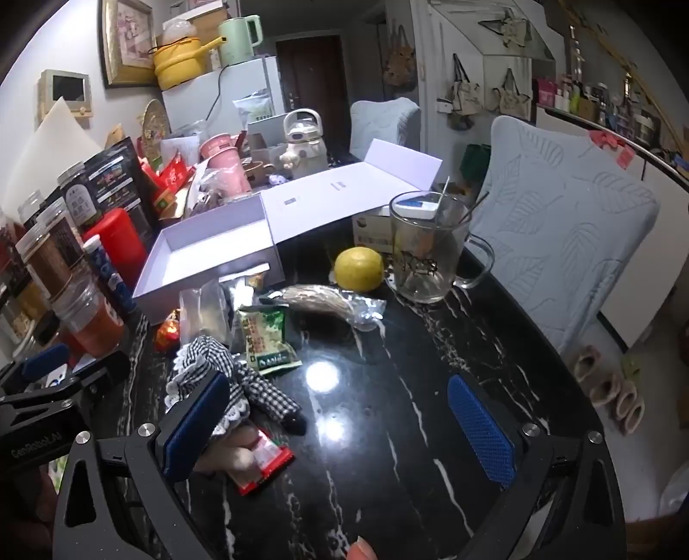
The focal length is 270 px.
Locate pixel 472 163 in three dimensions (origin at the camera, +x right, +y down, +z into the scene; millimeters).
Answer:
(1074, -1048, 1758)

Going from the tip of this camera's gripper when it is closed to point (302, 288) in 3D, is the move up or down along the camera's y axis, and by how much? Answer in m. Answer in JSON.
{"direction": "up", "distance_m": 0.042}

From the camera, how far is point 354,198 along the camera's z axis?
0.37 m

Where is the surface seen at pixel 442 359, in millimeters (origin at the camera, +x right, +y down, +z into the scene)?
(103, 65, 246)

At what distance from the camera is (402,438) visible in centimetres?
19.5

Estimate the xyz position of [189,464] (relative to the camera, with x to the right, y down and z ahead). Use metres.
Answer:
(-0.050, 0.057, 0.065)

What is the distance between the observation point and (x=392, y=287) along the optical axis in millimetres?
330

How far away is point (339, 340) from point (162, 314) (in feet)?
0.85

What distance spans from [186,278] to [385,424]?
0.946ft

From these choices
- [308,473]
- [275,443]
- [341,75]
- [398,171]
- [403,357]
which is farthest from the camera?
[341,75]

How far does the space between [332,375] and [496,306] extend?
212 millimetres

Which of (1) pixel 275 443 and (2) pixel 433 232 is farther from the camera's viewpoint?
(2) pixel 433 232

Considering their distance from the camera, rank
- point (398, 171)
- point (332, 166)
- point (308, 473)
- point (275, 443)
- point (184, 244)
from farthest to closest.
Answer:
point (332, 166), point (184, 244), point (398, 171), point (275, 443), point (308, 473)

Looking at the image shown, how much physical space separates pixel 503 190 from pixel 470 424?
606 millimetres

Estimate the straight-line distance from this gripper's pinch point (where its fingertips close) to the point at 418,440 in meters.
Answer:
0.12

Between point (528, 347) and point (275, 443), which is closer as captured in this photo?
point (275, 443)

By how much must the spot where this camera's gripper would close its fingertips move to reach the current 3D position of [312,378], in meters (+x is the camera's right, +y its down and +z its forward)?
(-0.027, 0.046, 0.119)

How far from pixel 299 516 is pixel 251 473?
0.176ft

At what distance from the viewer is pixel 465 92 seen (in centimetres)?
143.2

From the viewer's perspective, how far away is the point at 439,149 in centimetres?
180.1

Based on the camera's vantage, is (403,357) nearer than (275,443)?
No

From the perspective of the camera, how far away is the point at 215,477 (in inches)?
6.94

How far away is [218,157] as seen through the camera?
0.50m

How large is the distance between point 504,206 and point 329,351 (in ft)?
1.71

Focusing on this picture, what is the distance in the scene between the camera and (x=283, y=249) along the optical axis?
423mm

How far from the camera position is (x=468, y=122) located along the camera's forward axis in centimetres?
163.3

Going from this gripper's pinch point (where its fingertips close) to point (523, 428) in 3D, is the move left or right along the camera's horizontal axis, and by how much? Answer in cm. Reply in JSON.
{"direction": "right", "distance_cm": 5.8}
